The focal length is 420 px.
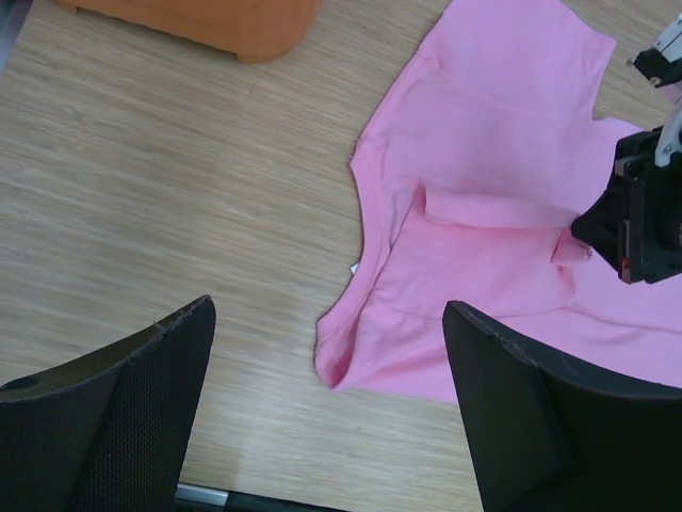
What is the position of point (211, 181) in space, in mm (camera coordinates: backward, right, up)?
(-348, -109, 64)

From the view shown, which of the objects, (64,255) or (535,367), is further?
(64,255)

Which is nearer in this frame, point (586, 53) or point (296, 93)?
point (296, 93)

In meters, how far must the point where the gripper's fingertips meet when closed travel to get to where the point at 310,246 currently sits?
0.218

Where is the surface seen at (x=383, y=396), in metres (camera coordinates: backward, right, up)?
(-0.368, 0.036, -0.121)

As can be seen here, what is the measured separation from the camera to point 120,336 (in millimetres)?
321

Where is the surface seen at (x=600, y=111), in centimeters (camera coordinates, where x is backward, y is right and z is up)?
(-46.0, 28.7, 16.3)

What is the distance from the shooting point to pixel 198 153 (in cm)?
34.8

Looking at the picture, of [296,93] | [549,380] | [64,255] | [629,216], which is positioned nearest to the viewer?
[549,380]

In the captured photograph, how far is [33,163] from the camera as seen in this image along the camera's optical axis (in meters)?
0.316

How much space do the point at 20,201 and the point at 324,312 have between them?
24.9 centimetres

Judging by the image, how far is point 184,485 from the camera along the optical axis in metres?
0.322

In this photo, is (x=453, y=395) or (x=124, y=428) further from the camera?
(x=453, y=395)

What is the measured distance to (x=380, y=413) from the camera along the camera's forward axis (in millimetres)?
366

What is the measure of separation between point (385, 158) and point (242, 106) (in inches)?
5.32

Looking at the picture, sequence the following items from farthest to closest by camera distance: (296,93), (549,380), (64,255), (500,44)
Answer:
1. (500,44)
2. (296,93)
3. (64,255)
4. (549,380)

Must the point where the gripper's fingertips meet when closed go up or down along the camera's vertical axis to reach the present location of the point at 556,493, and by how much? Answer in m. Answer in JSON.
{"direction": "down", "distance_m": 0.026}

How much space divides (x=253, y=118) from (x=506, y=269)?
276 millimetres

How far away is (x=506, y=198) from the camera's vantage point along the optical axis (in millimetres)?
395

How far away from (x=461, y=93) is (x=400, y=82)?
0.067 m

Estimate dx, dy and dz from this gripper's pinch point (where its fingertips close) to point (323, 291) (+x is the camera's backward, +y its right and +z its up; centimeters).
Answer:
(-21.4, -1.3, -1.1)

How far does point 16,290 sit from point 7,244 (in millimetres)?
35

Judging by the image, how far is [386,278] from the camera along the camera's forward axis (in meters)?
0.378

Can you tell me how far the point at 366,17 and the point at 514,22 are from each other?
16.7 cm

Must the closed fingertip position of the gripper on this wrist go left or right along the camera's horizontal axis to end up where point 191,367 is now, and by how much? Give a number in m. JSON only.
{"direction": "left", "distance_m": 0.042}

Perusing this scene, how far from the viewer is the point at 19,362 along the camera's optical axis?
30.2cm

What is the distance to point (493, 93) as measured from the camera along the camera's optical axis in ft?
1.397
